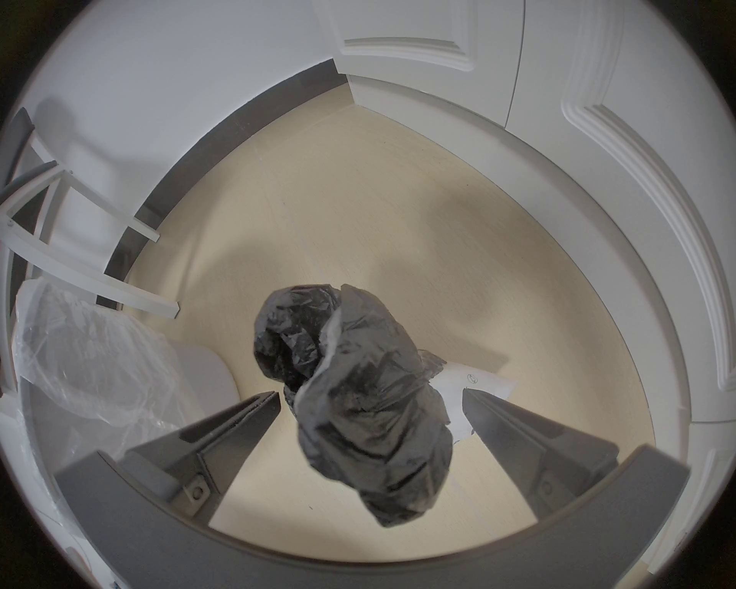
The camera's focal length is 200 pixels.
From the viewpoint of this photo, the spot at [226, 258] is 29.2 cm away.
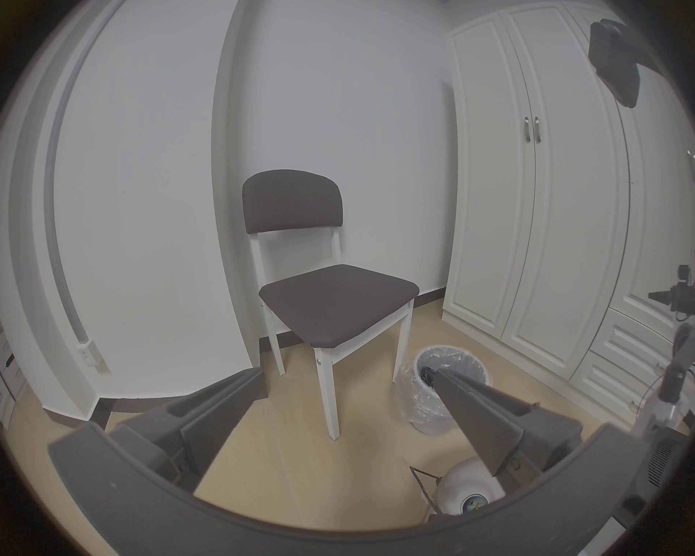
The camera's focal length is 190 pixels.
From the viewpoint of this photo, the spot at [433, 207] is 109.3 cm away.
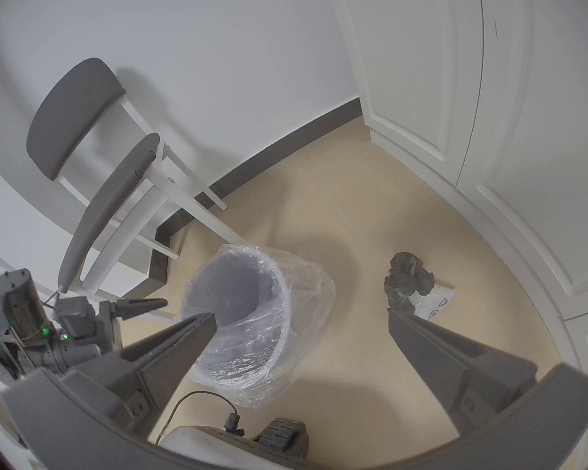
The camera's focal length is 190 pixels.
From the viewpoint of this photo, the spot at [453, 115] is 24.7 cm away.
